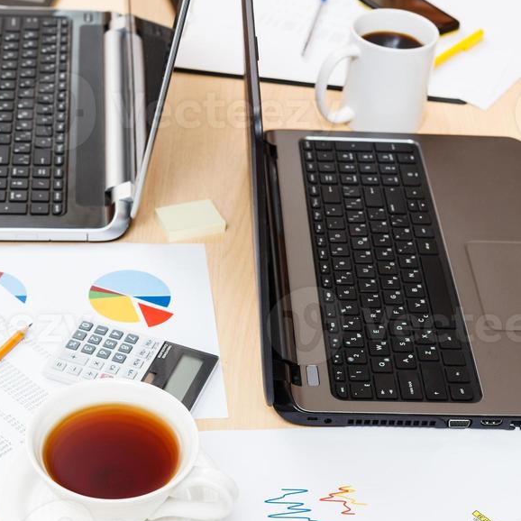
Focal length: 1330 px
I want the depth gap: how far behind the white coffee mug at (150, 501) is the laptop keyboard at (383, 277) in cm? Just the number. 22.9
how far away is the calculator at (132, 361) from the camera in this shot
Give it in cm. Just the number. 100.3
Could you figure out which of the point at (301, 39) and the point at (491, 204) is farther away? point at (301, 39)
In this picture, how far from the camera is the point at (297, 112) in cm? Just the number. 126.2
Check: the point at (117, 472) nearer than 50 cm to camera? no
